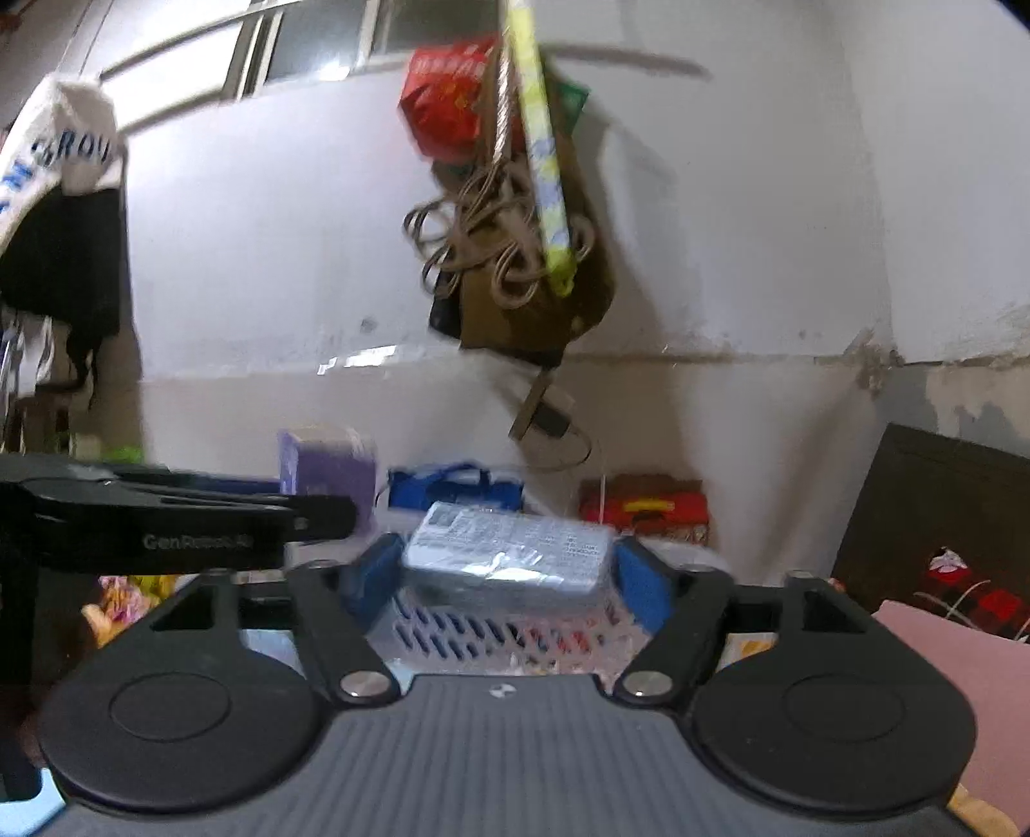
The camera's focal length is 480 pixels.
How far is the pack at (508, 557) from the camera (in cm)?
13.8
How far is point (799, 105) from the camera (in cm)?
81.2
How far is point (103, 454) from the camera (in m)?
0.883
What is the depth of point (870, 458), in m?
0.909
